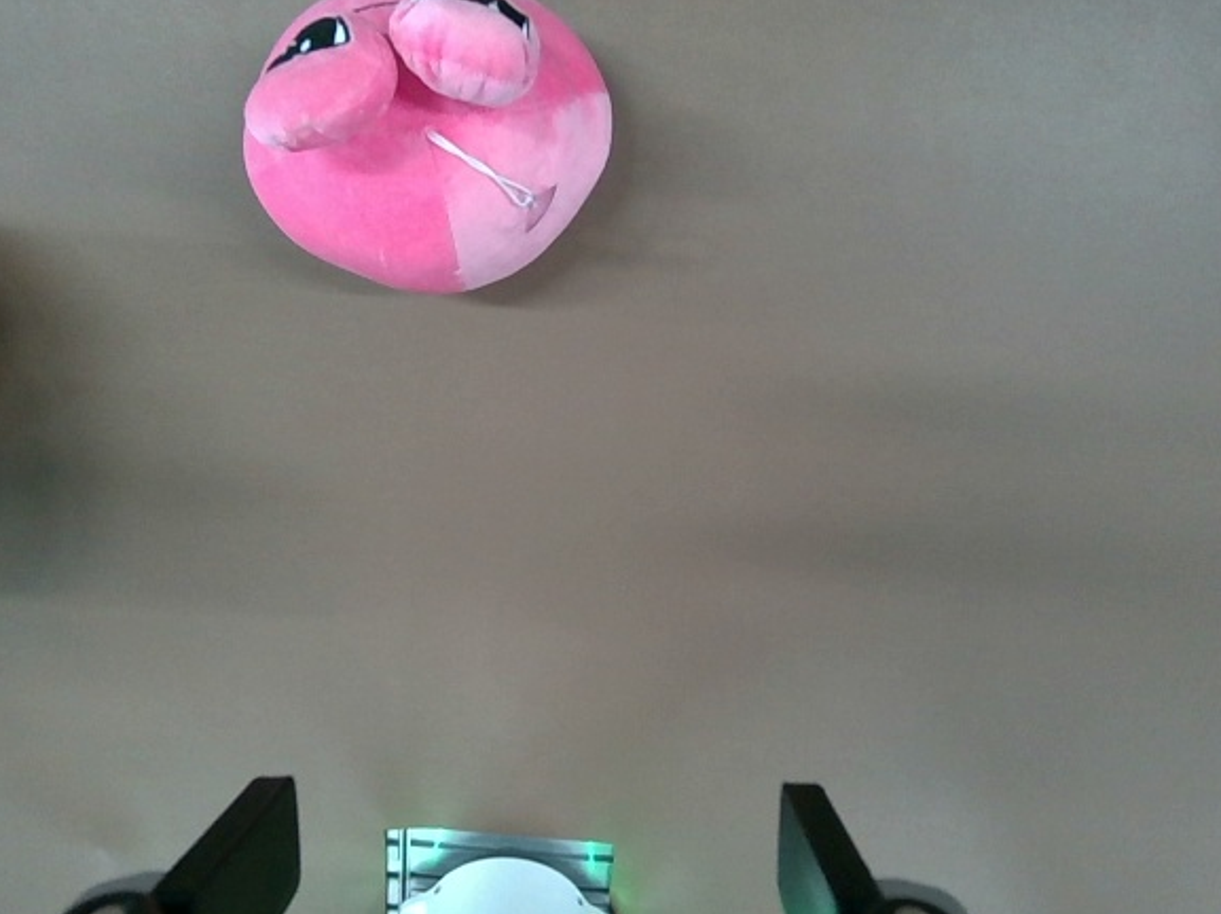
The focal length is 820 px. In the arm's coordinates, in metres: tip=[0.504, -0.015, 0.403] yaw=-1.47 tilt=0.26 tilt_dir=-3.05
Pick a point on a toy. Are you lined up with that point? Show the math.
Toy: pixel (430, 128)
Going straight down, the gripper lands at: (580, 368)
Offset right in the image ≈ -0.058 m
Offset up in the image ≈ 0.138 m
Image right, in the arm's axes = (cos(yaw), sin(yaw)) = (cos(-1.47), sin(-1.47)) = (0.101, -0.995)
Image up, in the arm's axes = (-sin(yaw), cos(yaw)) = (0.995, 0.101)
Move = offset right × image right + offset up × image up = -0.058 × (0.101, -0.995) + 0.138 × (0.995, 0.101) = (0.131, 0.072) m
Target = tip + move = (0.504, -0.015) + (0.131, 0.072) = (0.635, 0.057) m
Distance to move = √(0.131² + 0.072²) = 0.149 m
Lined up (within 0.02 m)? 0.149 ≥ 0.02, so no
